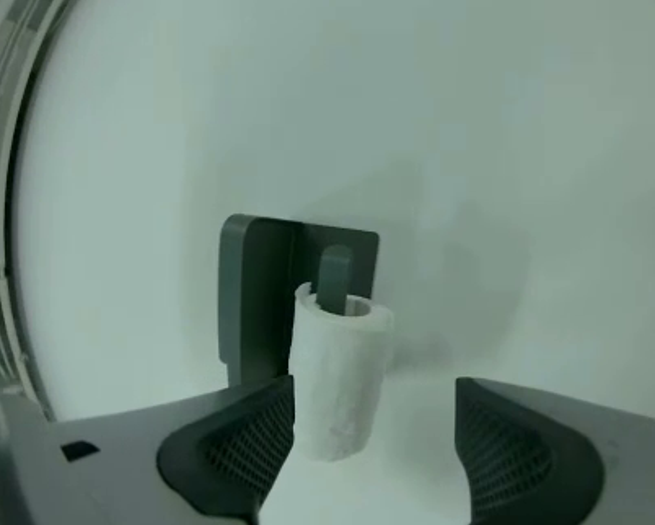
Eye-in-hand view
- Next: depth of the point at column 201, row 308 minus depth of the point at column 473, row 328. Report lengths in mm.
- approx. 97 mm
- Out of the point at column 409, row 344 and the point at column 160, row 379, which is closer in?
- the point at column 409, row 344
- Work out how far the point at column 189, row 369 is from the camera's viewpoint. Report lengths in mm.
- approx. 337 mm
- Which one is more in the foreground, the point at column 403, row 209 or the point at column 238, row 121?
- the point at column 403, row 209
